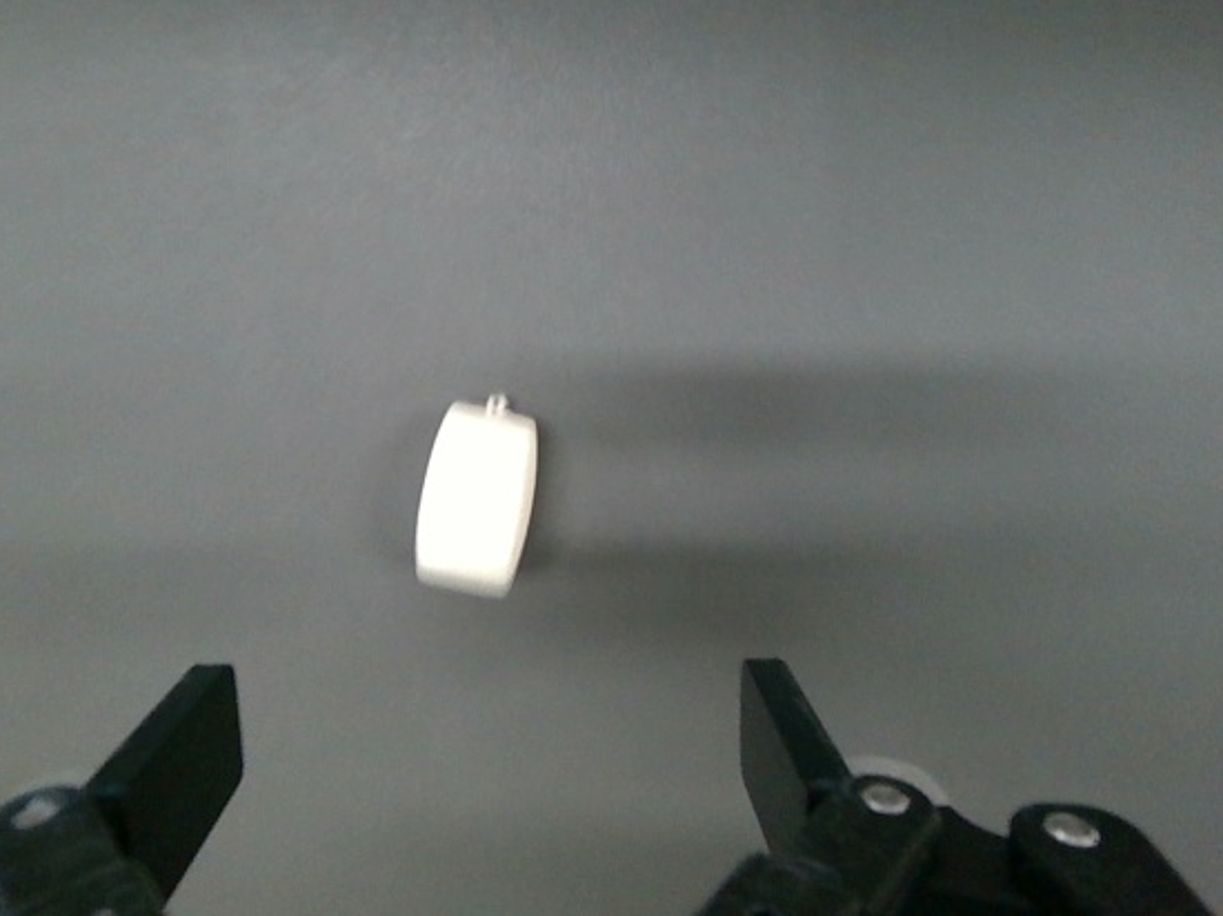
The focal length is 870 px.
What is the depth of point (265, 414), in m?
0.327
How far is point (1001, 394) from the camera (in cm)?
31.2
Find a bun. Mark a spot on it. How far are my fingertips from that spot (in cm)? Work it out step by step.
Where the fingertips would meet: at (493, 717), depth: about 16.4 cm
Bun: at (483, 496), depth: about 29.7 cm
Ahead = object depth - fingertip depth = 29.7 - 16.4 = 13.3 cm
Right of the fingertips: about -1.2 cm
Down from the fingertips: about -2.6 cm
Straight-line distance = sqrt(ahead^2 + right^2 + down^2) = sqrt(13.3^2 + (-1.2)^2 + (-2.6)^2) = 13.6 cm
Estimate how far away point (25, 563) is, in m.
0.342
